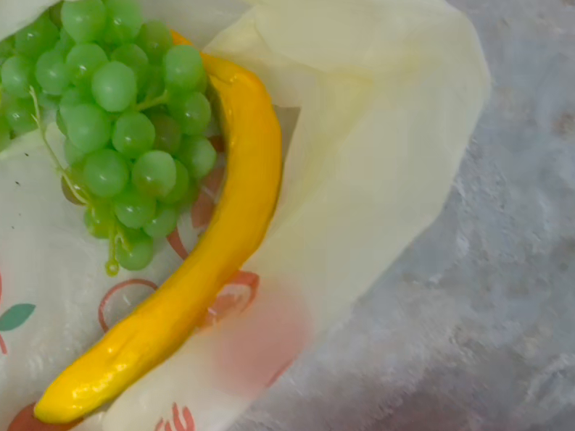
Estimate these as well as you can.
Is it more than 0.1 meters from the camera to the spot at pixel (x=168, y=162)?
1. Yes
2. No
1
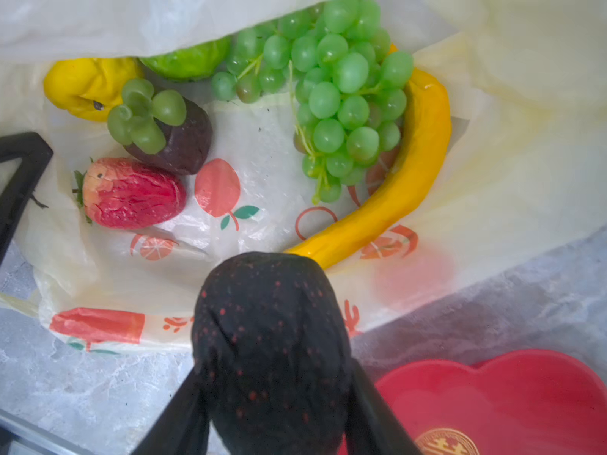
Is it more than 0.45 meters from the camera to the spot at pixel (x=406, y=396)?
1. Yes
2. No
2
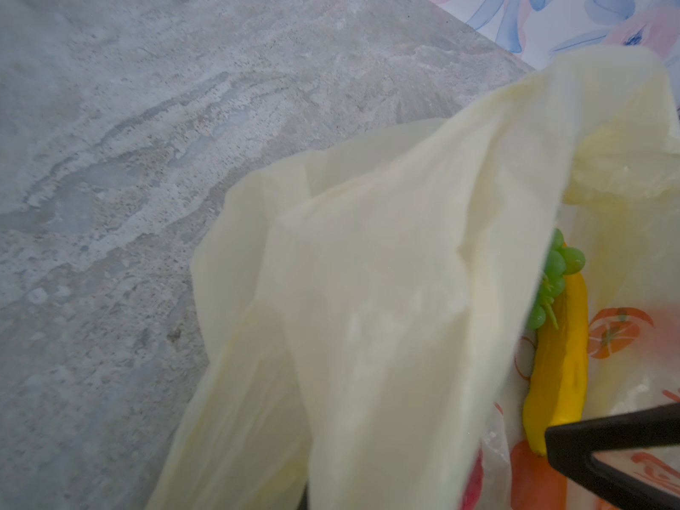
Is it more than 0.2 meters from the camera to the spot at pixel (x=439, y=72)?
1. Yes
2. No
1
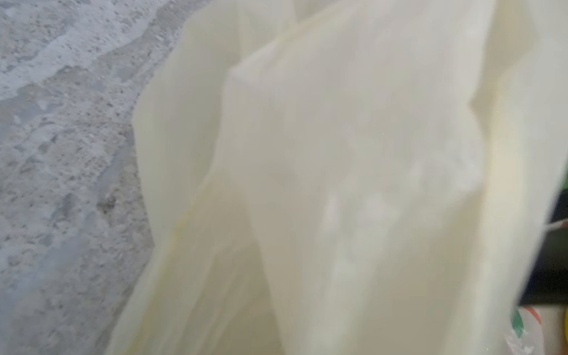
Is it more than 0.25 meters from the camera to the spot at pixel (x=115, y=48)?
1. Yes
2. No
2
